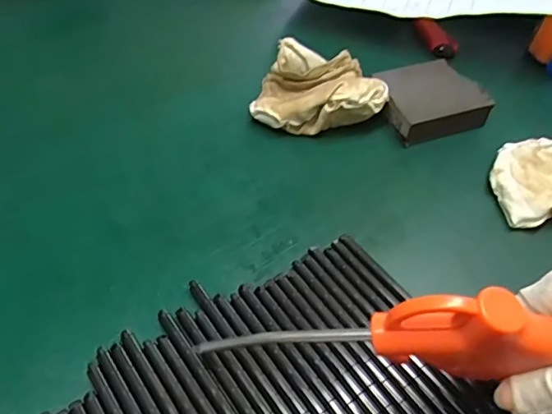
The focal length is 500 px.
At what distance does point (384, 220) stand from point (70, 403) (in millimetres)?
233

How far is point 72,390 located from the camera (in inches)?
10.70

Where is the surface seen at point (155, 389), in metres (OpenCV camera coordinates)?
(-0.066, 0.100, 0.271)

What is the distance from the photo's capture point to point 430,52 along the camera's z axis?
1.688ft

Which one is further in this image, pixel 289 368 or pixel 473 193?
pixel 473 193

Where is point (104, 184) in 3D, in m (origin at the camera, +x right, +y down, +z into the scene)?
(-0.129, -0.017, 0.373)

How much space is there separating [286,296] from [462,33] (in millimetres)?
375

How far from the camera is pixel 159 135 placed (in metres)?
0.408

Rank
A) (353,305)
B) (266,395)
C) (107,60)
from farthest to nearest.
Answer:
(107,60) > (353,305) > (266,395)

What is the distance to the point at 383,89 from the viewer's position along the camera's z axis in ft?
1.308

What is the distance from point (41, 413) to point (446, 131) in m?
0.357

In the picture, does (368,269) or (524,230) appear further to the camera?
(524,230)

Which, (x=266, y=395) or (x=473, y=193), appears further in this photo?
(x=473, y=193)

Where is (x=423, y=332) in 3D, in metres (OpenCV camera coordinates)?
(0.063, 0.054, 0.212)

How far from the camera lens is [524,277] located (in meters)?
0.346

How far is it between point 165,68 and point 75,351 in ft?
1.036

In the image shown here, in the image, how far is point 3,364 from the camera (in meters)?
0.283

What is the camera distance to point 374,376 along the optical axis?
0.278 m

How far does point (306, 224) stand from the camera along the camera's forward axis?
355mm

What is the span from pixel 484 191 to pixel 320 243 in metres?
0.143

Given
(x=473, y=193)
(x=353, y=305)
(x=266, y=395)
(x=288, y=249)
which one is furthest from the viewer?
(x=473, y=193)

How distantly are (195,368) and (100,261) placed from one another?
0.100 m

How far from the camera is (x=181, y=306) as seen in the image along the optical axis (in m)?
0.305
